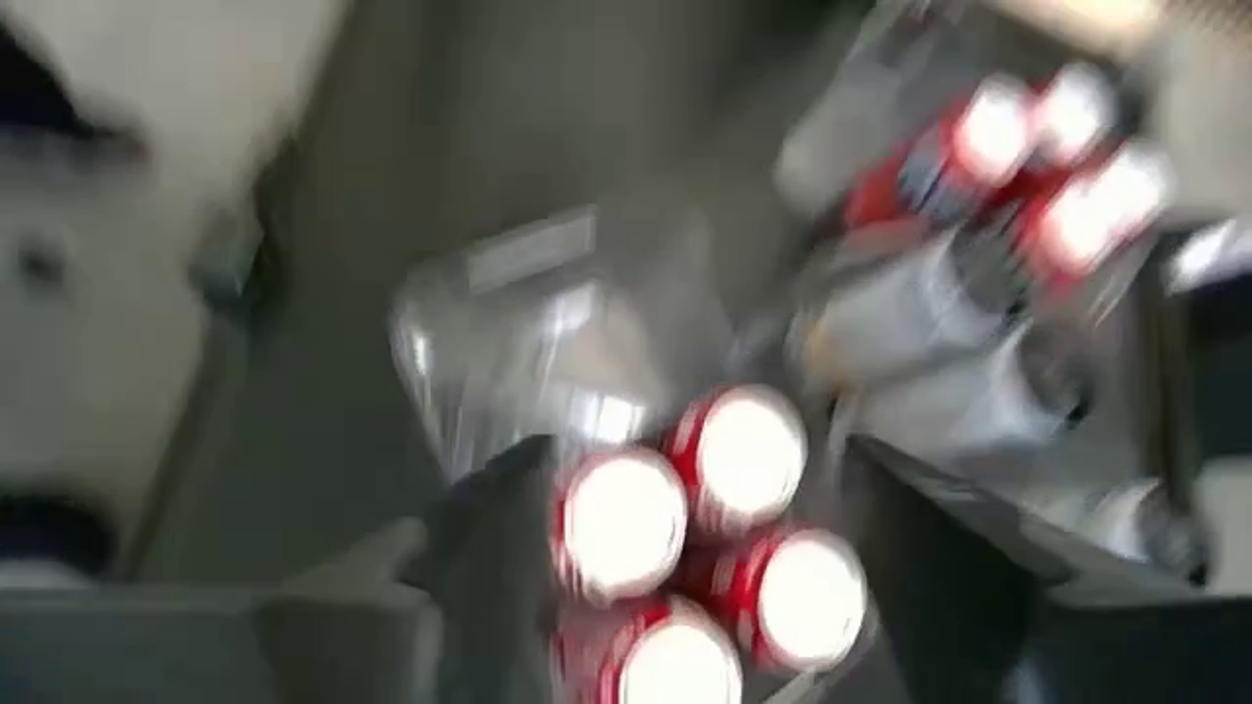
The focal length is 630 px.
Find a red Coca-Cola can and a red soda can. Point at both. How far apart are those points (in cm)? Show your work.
Red Coca-Cola can: at (736, 442), depth ≈ 30.0 cm
Red soda can: at (932, 184), depth ≈ 39.2 cm
Difference across the image ≈ 20.2 cm
Depth difference = 39.2 - 30.0 = 9.2 cm
Straight-line distance = √(difference across the image² + depth difference²) = √(20.2² + 9.2²) = 22.2 cm
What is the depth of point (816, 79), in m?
0.545
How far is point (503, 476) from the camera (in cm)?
8.6
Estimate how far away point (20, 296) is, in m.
1.018
